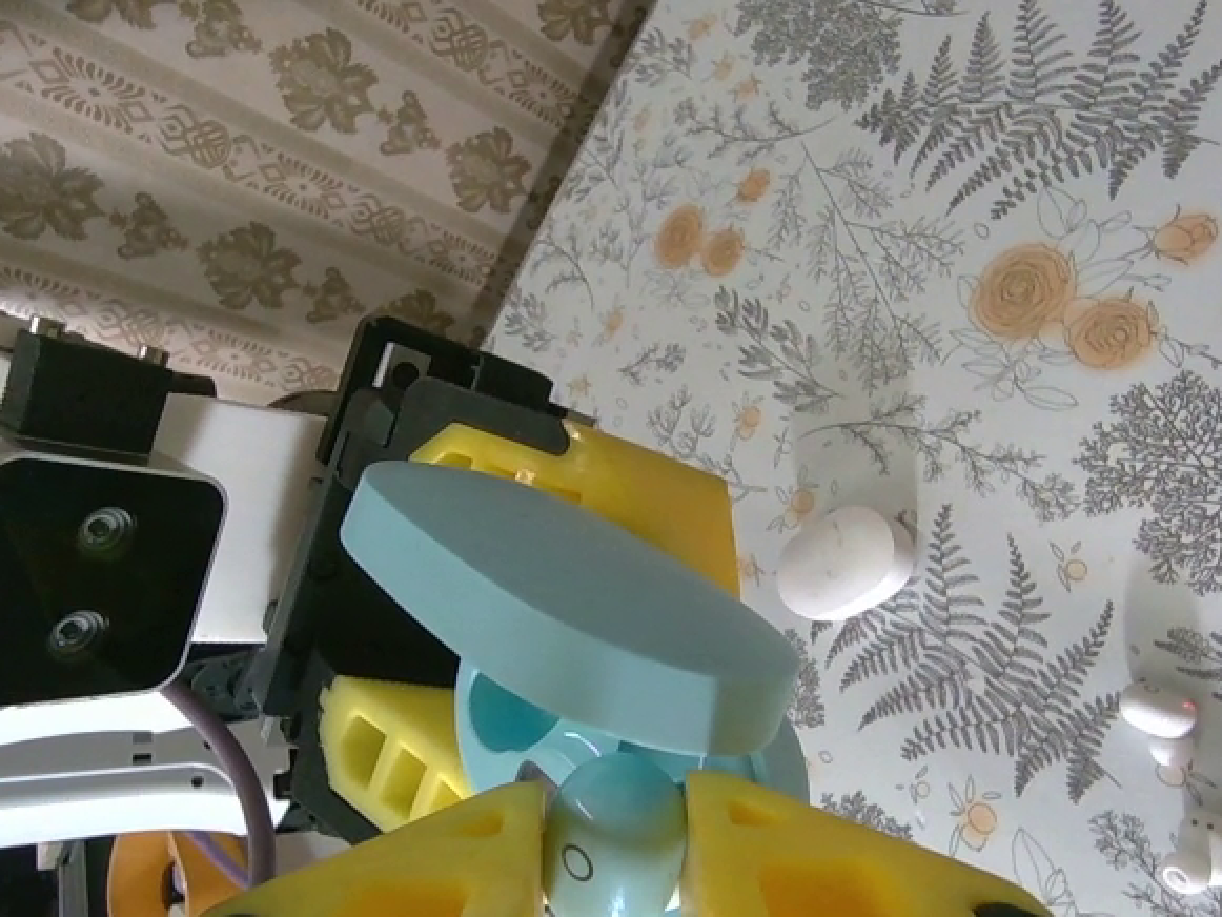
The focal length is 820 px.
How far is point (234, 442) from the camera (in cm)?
16.1
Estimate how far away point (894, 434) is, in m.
0.366
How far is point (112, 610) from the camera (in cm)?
13.0
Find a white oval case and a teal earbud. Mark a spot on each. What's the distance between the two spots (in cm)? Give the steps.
White oval case: at (848, 571), depth: about 34.2 cm
Teal earbud: at (619, 852), depth: about 8.2 cm
Gap across the image: about 10.1 cm
Depth gap = 34.2 - 8.2 = 26.0 cm
Total distance = sqrt(gap across the image^2 + depth gap^2) = sqrt(10.1^2 + 26.0^2) = 27.9 cm
